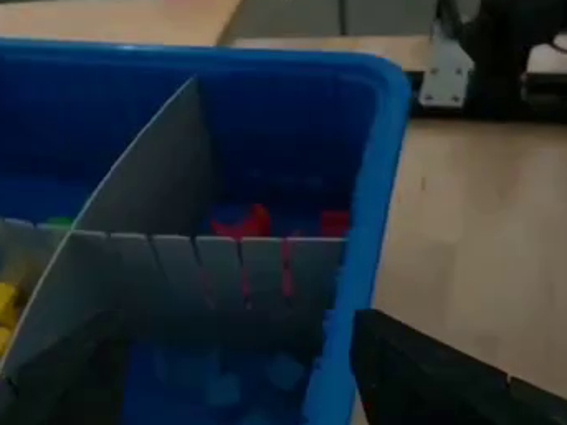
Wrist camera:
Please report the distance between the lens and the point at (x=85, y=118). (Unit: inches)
22.2 inches
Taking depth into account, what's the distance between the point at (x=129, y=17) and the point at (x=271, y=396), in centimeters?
85.0 centimeters
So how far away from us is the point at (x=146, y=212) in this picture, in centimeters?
46.8 centimeters
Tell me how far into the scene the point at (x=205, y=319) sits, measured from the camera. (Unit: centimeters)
44.3 centimeters
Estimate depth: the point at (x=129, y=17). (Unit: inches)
41.0 inches
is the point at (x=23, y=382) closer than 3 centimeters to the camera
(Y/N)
N
